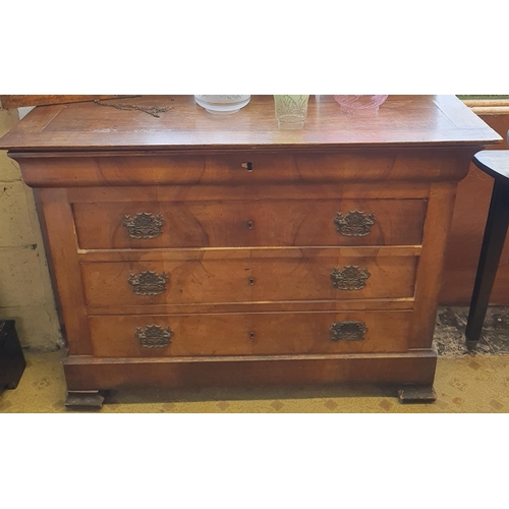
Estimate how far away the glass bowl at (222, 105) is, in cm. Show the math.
Edge pixels: (194, 100), (250, 100)
Actual size ≈ 15.8 cm
Apparent size = 250 − 194 = 56 px
Focal length ≈ 560 px
Depth = focal length × actual size / apparent size = 560 × 15.8 / 56 = 158.0 cm
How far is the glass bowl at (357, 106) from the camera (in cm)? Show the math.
Edge pixels: (333, 97), (388, 96)
Actual size ≈ 15.6 cm
Apparent size = √((388 − 333)² + (97 − 96)²) = 55 px
Depth = focal length × actual size / apparent size = 560 × 15.6 / 55 = 158.8 cm
